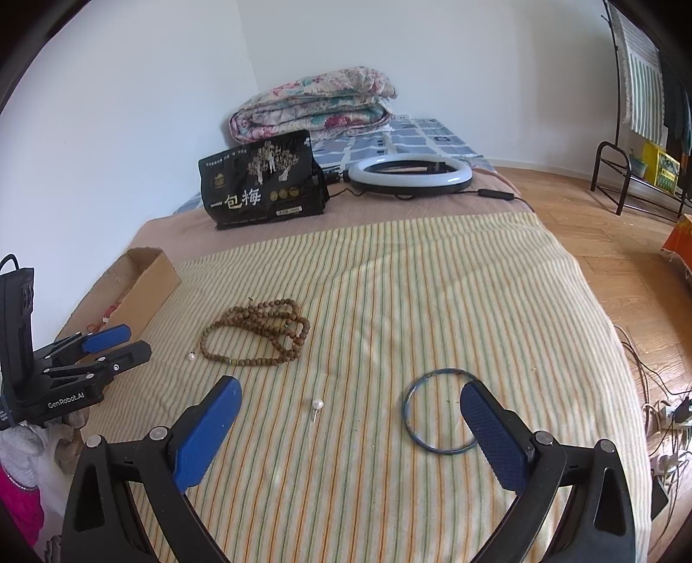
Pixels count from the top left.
the surface at 540,173 to the surface at 184,242 straight line: 196 centimeters
the surface at 540,173 camera range: 128 centimeters
the surface at 435,200 to the surface at 206,315 dist: 39 centimeters
the surface at 356,107 depth from viewpoint: 90 centimeters
viewer distance to the surface at 553,319: 21 centimeters
further back: the surface at 435,200 or the surface at 259,337: The surface at 435,200
